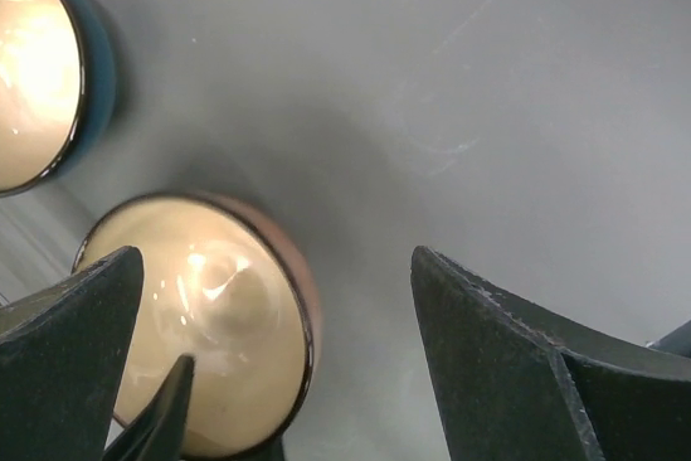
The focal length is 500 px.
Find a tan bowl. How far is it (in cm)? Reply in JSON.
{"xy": [230, 297], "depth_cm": 26.0}
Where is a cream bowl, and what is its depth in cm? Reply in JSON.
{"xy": [1, 64], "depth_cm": 26.0}
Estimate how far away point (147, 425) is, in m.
0.222
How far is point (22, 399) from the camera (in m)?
0.080
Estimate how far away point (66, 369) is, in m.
0.096
